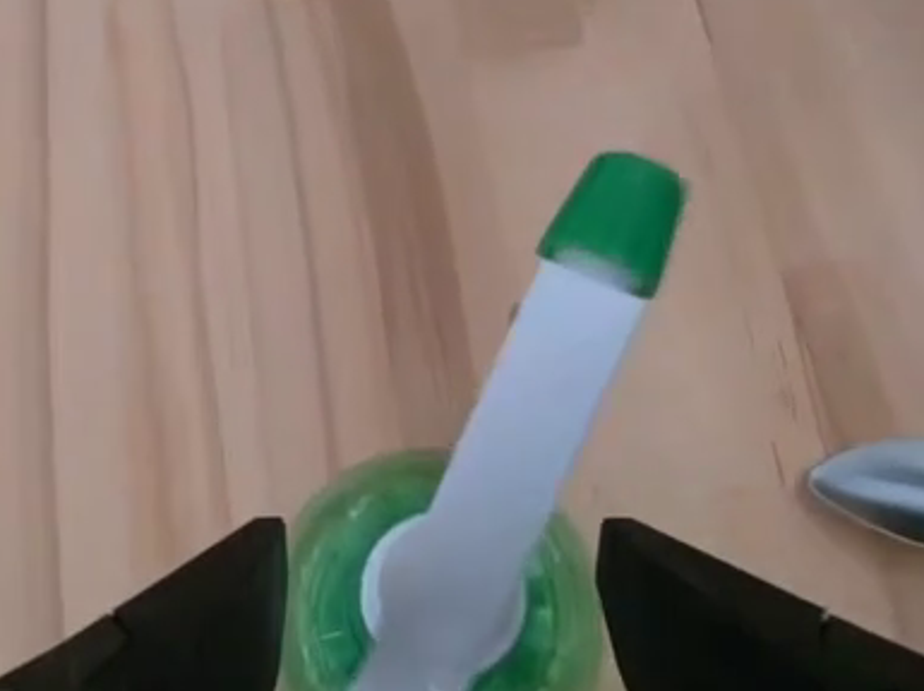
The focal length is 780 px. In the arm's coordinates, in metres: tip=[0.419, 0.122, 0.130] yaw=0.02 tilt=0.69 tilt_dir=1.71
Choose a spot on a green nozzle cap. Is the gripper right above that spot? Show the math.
Green nozzle cap: pixel (615, 221)
Spot straight below the gripper: (450, 559)
Gap right in the picture ~ 0.022 m
Gap up in the picture ~ 0.035 m
Picture right, in the arm's axes = (cos(yaw), sin(yaw)) = (cos(0.02), sin(0.02)) = (1.000, 0.020)
Picture up, in the arm's axes = (-sin(yaw), cos(yaw)) = (-0.020, 1.000)
Move = gap right * picture right + gap up * picture up = 0.022 * (1.000, 0.020) + 0.035 * (-0.020, 1.000) = (0.021, 0.035) m
Goal = tip + move = (0.419, 0.122) + (0.021, 0.035) = (0.440, 0.157) m
Length of the move = sqrt(0.021**2 + 0.035**2) = 0.041 m
Lined up (within 0.02 m)? 0.041 >= 0.02, so no
